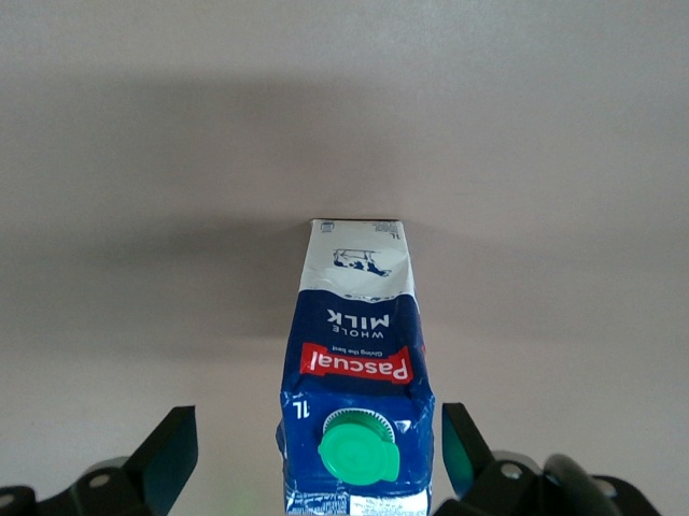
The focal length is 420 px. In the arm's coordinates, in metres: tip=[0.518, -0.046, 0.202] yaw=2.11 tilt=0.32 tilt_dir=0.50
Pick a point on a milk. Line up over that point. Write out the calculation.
Milk: pixel (356, 387)
Going straight down, the gripper lands at: (327, 304)
Offset right in the image ≈ 0.015 m
Offset up in the image ≈ -0.009 m
Image right, in the arm's axes = (cos(yaw), sin(yaw)) = (cos(2.11), sin(2.11)) = (-0.513, 0.858)
Image up, in the arm's axes = (-sin(yaw), cos(yaw)) = (-0.858, -0.513)
Move = offset right * image right + offset up * image up = 0.015 * (-0.513, 0.858) + (-0.009) * (-0.858, -0.513) = (0.000, 0.017) m
New position = tip + move = (0.518, -0.046) + (0.000, 0.017) = (0.518, -0.029) m
Distance to move = sqrt(0.000^2 + 0.017^2) = 0.017 m
Lined up to begin with (within 0.02 m)? 0.017 < 0.02, so yes
